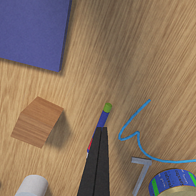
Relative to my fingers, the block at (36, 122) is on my left.
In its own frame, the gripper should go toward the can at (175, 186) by 10.4 cm to the right and 12.0 cm down.
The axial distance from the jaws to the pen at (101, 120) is 3.9 cm.
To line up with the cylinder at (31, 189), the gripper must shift left.
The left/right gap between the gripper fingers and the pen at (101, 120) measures 0.3 cm to the left.
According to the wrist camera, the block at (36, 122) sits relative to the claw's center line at 0.2 cm up.
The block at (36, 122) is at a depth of 15.5 cm.
